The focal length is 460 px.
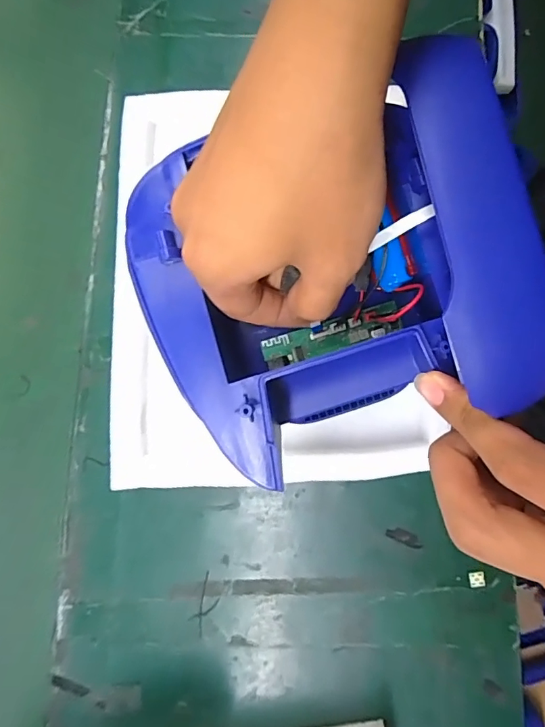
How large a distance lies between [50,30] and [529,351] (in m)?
0.585

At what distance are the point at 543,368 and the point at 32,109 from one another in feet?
1.796

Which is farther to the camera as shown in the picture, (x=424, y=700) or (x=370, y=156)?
(x=424, y=700)

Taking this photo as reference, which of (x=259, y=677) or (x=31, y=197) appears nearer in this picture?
(x=259, y=677)

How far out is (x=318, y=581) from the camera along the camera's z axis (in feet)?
1.479

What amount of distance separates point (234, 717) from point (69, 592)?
0.176 meters

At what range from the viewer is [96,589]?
1.571 ft

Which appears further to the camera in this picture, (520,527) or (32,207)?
(32,207)

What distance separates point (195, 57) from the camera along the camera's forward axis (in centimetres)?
44.2

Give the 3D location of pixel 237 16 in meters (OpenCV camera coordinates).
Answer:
(-0.038, -0.389, 0.452)

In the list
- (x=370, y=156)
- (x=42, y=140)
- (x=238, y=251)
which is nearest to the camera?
(x=370, y=156)

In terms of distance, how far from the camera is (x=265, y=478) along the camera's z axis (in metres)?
0.228

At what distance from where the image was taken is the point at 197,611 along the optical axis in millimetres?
467

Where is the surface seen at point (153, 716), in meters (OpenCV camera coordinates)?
(-0.090, 0.282, 0.478)

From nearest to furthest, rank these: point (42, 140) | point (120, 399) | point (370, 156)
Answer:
1. point (370, 156)
2. point (120, 399)
3. point (42, 140)

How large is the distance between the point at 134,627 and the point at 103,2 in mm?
625

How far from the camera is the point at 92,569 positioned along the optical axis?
477 millimetres

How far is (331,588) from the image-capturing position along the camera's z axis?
44.9 centimetres

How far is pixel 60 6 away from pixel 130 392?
1.417 feet

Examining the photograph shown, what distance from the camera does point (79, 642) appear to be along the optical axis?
482 millimetres

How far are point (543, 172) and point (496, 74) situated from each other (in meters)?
0.541

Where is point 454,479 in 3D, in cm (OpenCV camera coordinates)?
(7.5, 4.3, 18.7)

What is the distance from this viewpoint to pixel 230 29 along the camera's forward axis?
453 millimetres
